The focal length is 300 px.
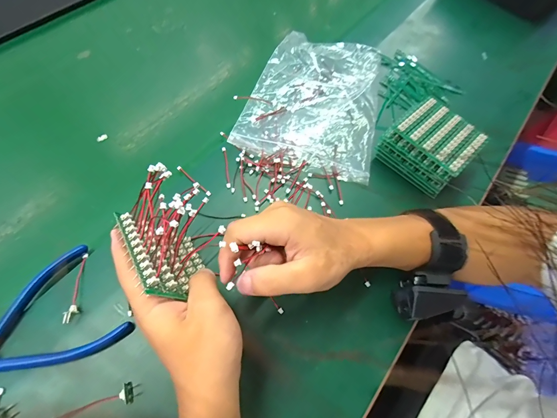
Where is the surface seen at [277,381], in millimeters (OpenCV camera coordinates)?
(-1, 156, 273)

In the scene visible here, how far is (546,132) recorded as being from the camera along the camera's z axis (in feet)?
3.54

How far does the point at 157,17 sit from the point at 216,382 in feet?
1.83

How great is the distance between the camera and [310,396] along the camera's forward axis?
0.27 m

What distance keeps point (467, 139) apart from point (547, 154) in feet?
1.96

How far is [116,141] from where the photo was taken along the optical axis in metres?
0.52

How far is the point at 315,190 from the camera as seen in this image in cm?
35.7

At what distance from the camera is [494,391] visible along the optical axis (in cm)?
39.9

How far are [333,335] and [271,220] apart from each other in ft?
0.48

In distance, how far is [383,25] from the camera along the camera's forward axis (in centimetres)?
69.8

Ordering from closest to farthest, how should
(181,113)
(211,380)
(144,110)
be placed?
(211,380) < (181,113) < (144,110)

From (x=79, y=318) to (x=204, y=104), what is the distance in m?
0.29

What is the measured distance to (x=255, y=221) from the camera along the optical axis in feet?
0.74

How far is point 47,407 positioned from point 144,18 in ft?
1.78

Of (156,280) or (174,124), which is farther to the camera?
(174,124)

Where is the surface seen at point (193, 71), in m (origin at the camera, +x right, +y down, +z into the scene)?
(-0.135, -0.218, 0.481)

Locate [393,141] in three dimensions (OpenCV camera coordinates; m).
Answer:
(0.135, -0.080, 0.356)

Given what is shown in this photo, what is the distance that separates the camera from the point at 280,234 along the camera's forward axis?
22.3 cm

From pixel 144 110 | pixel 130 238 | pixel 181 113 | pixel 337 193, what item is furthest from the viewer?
pixel 144 110

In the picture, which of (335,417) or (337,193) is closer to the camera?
(335,417)

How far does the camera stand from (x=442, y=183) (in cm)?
34.4

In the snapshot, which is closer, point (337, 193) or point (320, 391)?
point (320, 391)

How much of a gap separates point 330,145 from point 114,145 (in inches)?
14.68
